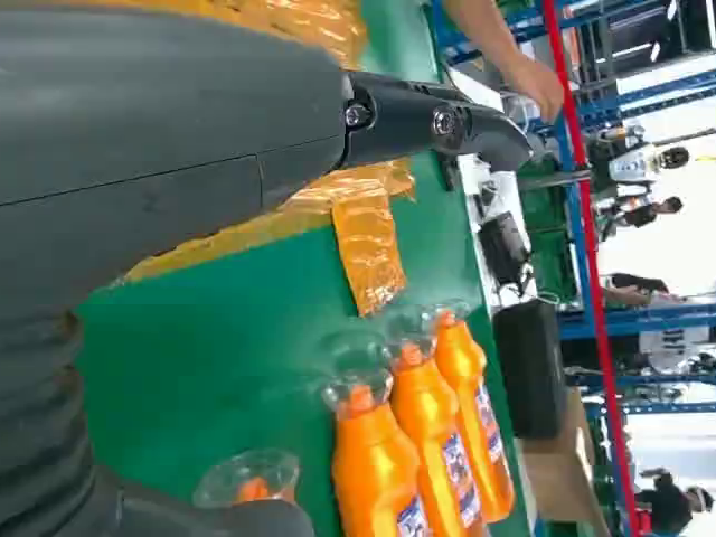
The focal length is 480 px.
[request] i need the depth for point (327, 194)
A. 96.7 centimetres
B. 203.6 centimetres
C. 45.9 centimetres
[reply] C
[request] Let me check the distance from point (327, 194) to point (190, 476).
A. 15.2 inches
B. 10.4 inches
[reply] B
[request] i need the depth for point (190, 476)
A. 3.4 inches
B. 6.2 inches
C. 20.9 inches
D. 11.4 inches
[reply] D
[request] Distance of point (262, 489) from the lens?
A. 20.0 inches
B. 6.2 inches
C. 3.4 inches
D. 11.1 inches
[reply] D
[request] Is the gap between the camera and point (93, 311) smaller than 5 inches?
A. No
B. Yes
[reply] A
